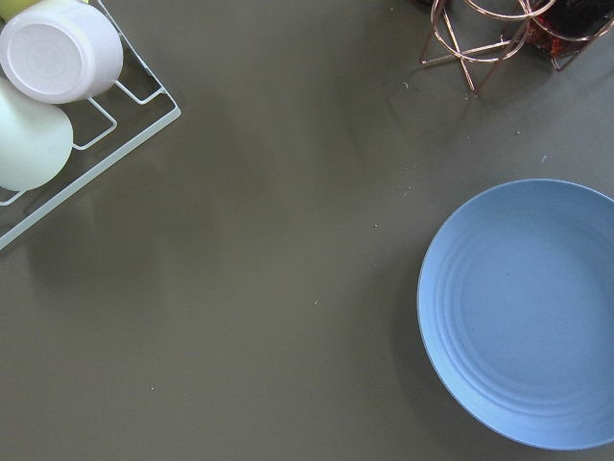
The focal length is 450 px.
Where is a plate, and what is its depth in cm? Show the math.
Location: (516, 282)
Endpoints: (515, 181), (515, 440)
Size in pixels = 440 - 181 = 259 px
Physical size ≈ 21.7 cm
Depth = focal length * physical size / size in pixels = 450 * 21.7 / 259 = 37.7 cm
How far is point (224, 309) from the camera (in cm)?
40.7
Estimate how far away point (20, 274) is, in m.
0.417
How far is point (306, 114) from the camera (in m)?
0.441
